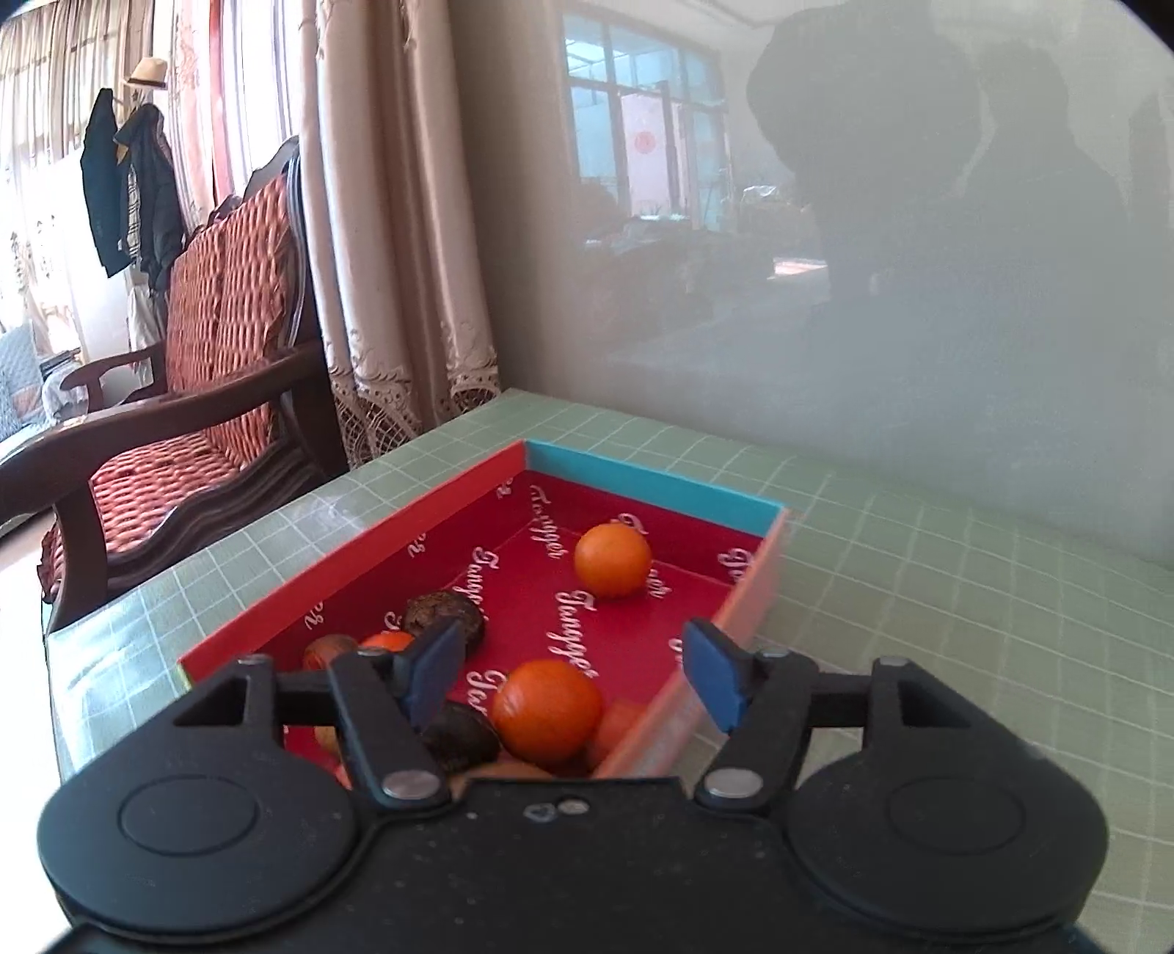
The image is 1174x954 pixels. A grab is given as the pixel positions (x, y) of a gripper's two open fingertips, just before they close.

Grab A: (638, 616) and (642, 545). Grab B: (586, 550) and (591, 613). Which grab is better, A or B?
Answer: B

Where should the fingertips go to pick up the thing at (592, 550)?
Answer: [[569, 555], [650, 612]]

